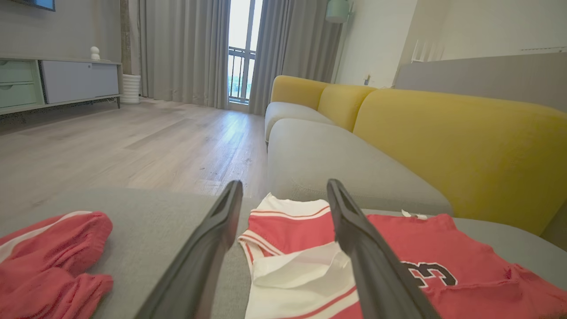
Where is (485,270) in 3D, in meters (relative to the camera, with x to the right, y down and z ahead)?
(0.304, 0.152, 0.309)

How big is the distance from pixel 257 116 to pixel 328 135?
2387 millimetres

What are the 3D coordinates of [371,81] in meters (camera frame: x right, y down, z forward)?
(0.859, -0.864, 2.097)

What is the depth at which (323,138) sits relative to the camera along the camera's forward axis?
106.1 centimetres

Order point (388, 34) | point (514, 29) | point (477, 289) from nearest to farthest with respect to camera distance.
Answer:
point (477, 289) < point (514, 29) < point (388, 34)

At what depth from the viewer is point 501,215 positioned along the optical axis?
625 millimetres

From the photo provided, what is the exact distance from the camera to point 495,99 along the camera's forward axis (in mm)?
709

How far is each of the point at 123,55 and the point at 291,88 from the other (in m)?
2.122

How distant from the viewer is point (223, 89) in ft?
11.221

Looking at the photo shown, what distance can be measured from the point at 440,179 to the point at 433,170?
0.050 m

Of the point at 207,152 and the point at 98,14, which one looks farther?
the point at 98,14

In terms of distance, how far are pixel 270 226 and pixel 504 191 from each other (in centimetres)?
72.2

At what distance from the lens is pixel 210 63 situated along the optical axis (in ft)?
10.724

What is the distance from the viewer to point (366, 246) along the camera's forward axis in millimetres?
70

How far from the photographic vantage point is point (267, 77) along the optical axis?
3401 millimetres

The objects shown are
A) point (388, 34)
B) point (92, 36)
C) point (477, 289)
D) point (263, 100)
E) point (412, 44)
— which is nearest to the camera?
point (477, 289)

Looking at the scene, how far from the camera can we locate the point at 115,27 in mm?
2494

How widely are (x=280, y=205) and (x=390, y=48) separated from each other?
6.601ft

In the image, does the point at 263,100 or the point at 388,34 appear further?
the point at 263,100

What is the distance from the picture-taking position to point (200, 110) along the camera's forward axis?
120.93 inches

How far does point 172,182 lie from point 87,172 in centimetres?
43.4

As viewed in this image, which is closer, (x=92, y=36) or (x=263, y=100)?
(x=92, y=36)

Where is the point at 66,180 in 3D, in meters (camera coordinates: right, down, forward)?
(-1.038, 0.055, 0.989)
